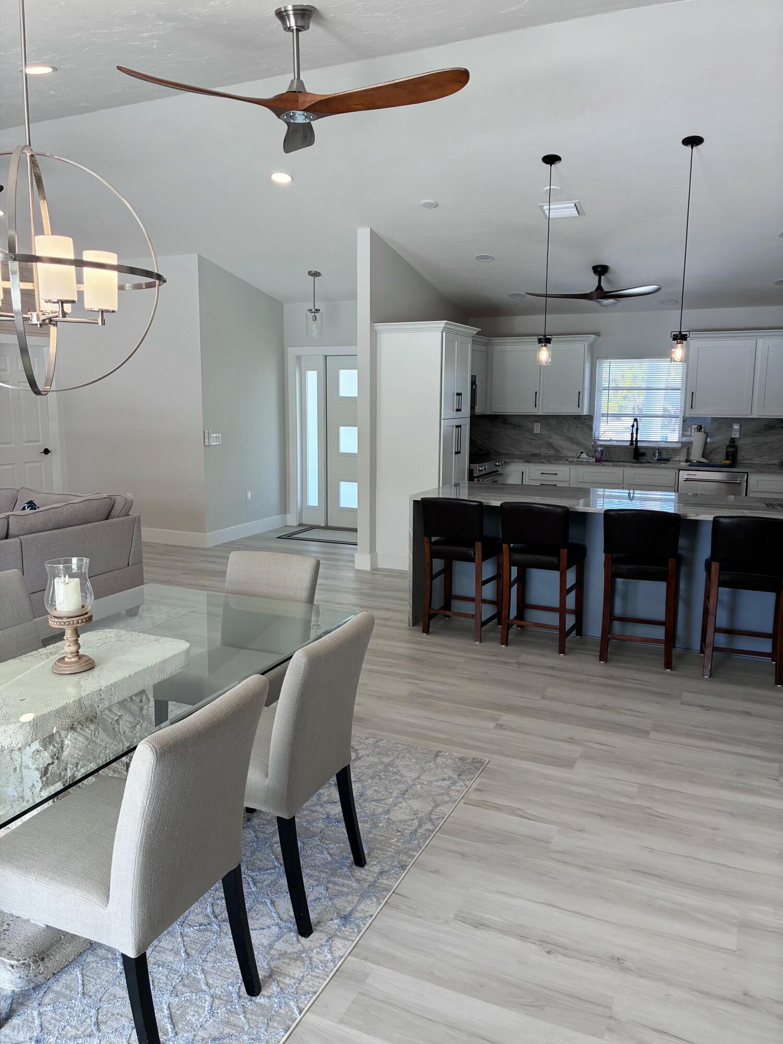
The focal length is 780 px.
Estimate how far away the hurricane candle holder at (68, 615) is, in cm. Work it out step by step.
Edges: (68, 557), (70, 673)
Actual size ≈ 35.1 cm
Size in the image = sqrt((70 - 68)^2 + (673 - 557)^2) = 116 px
Distance = focal length * actual size / size in the image = 780 * 35.1 / 116 = 236.0 cm
